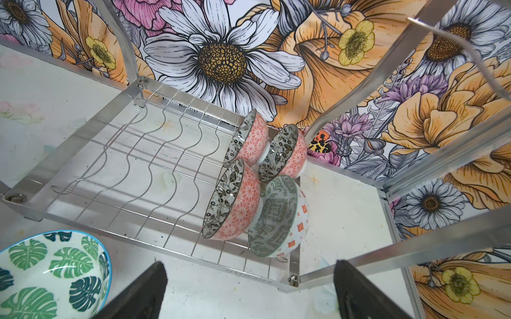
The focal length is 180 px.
Along the tool axis, the green geometric bowl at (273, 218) sits beyond the tool tip by 18.3 cm.
The lateral shift required before the jaws line up with the green geometric bowl is 4.4 cm right.
